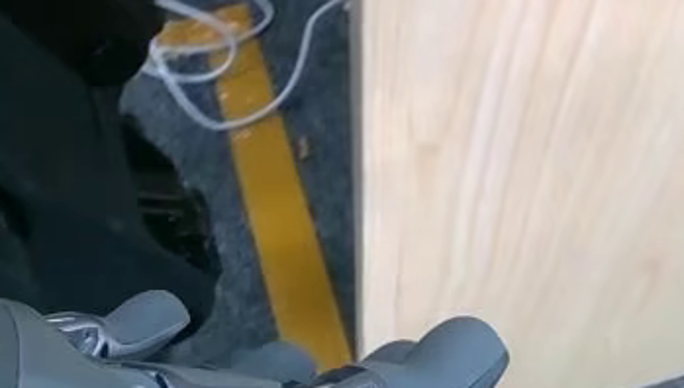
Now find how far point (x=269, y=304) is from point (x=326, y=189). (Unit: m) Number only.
0.148

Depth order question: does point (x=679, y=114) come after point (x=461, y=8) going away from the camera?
yes

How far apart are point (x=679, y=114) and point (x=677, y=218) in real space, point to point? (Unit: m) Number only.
0.118

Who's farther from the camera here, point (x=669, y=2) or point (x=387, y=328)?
point (x=387, y=328)

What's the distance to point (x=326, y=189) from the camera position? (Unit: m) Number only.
0.933

